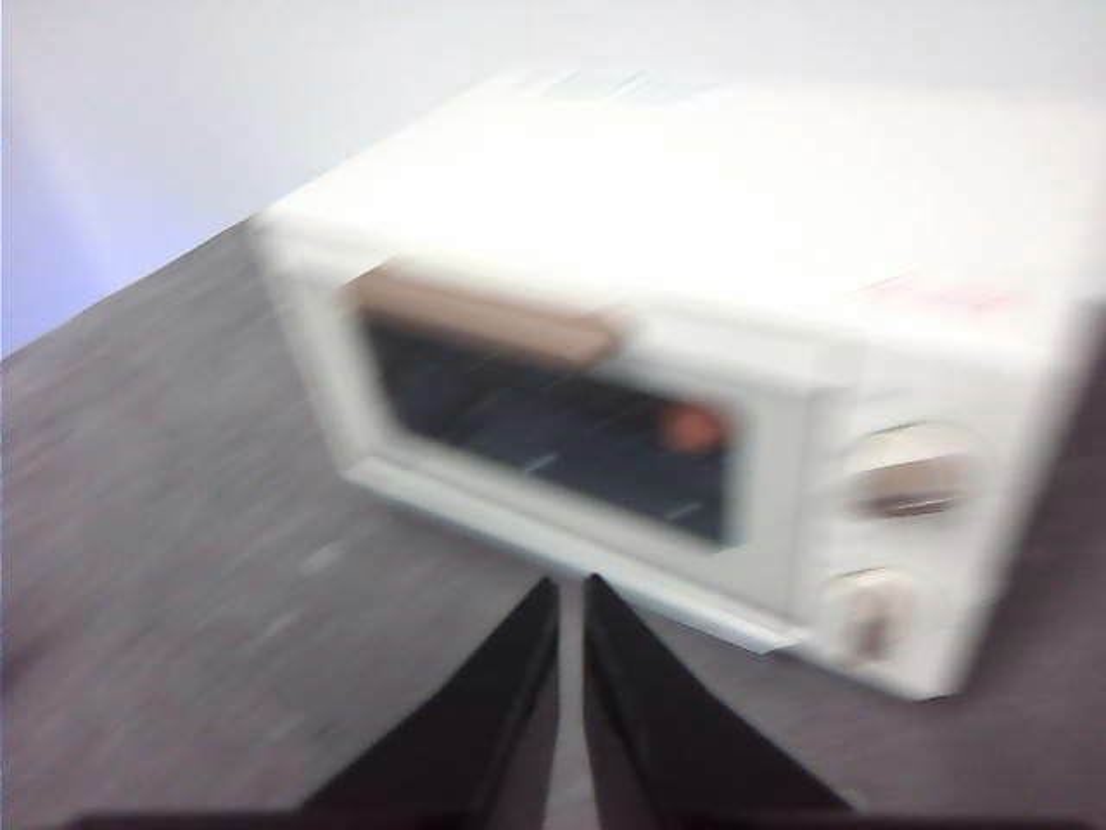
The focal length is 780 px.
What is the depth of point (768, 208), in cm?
32.8
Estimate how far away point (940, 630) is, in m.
0.31
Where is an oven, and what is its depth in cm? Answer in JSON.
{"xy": [692, 227], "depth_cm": 32.3}
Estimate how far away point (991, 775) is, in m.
0.34
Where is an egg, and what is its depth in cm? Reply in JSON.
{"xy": [695, 427], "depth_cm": 32.4}
